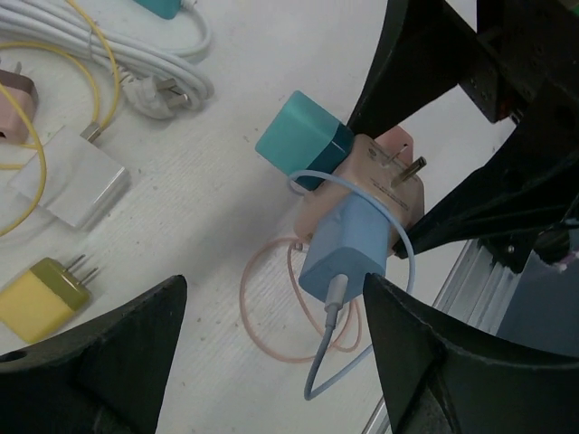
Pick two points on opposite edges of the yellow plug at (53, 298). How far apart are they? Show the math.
True size ≈ 4.1 cm
Edges: (27, 270), (70, 317)
Apparent size = √((70 - 27)² + (317 - 270)²) = 64 px
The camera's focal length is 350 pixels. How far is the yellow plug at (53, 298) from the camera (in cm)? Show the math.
Depth = focal length · true size / apparent size = 350 · 4.1 / 64 = 22.4 cm
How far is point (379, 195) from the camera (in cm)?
18.3
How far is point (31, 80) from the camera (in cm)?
25.5
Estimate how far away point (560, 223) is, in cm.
16.8
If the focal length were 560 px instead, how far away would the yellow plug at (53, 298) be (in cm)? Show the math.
Depth = focal length · true size / apparent size = 560 · 4.1 / 64 = 35.9 cm
